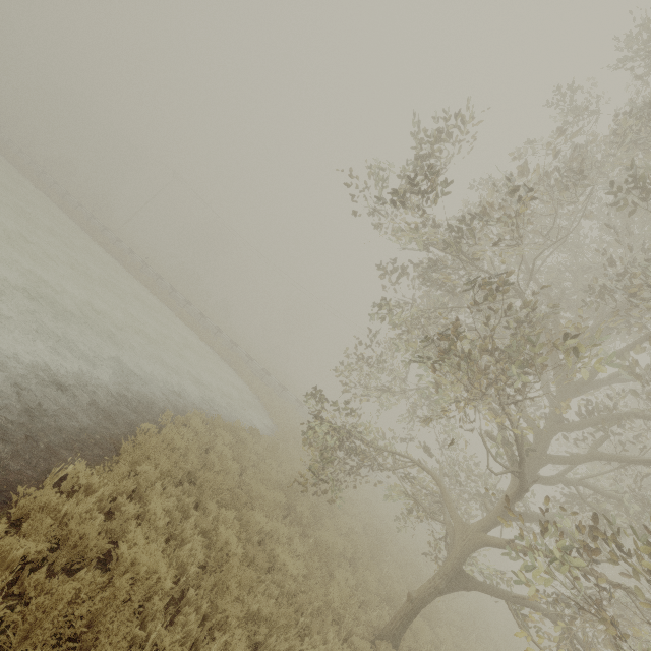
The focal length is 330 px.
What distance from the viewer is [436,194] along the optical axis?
19.3ft

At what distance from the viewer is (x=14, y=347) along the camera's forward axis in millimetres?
7496

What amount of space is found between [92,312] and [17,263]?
290 centimetres

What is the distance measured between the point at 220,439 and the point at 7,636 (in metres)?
6.59

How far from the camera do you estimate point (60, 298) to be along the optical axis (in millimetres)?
12273

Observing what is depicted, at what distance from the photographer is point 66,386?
761cm

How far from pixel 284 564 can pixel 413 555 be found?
10463 mm

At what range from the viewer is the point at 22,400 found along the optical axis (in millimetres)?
6195

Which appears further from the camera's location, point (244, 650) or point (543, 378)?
point (543, 378)

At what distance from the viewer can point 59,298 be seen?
12195 mm

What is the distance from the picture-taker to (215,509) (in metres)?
6.87

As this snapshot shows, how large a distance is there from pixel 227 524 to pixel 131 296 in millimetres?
20009

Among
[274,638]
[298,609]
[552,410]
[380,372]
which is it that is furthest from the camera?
[380,372]

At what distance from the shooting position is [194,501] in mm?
7176

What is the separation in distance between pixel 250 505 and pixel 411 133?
9876 millimetres

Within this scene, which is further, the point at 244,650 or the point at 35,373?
the point at 35,373

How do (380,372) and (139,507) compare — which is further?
(380,372)

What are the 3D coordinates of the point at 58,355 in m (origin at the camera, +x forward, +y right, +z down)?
(8.53, -7.00, 0.79)

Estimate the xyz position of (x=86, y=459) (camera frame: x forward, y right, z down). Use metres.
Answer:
(6.05, -4.43, 2.48)

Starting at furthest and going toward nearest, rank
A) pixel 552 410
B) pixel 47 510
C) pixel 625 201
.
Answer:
1. pixel 552 410
2. pixel 625 201
3. pixel 47 510

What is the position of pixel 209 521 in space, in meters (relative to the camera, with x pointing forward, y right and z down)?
(6.46, -2.31, 3.88)
